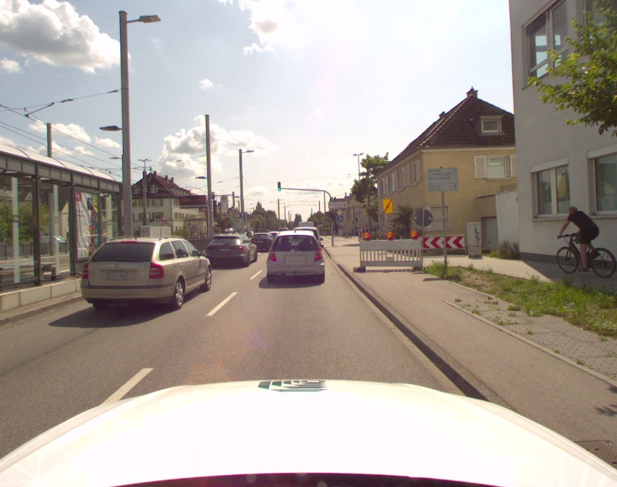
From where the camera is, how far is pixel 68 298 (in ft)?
29.2

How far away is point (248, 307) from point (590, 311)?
5760 mm

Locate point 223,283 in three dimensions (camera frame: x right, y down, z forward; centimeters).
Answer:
(-262, 119, 1254)

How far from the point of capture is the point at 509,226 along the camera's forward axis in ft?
58.2

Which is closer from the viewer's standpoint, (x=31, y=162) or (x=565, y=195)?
(x=31, y=162)

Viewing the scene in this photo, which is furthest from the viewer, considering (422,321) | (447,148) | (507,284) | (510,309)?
(447,148)

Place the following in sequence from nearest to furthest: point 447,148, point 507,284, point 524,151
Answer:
point 507,284 → point 524,151 → point 447,148

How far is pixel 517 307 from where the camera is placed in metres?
7.01

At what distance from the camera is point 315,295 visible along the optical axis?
33.0ft

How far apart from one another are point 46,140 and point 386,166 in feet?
87.1

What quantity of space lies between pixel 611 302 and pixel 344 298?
4.80 metres

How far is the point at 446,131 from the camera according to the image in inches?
998

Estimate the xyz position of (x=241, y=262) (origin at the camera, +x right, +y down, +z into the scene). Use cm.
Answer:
(-286, 79, 1725)

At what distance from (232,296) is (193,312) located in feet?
6.13

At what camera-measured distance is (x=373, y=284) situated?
10.8m

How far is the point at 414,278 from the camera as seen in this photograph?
11.6m

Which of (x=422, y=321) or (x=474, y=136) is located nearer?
(x=422, y=321)

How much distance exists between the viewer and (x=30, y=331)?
630 centimetres

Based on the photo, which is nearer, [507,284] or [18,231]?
[18,231]

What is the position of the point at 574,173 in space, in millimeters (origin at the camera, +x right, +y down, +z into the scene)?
(7825, -2063, 12504)

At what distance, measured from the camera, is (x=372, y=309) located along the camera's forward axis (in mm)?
8212

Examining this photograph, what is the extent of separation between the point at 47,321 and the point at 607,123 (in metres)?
8.94

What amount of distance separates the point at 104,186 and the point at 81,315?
5.30 metres
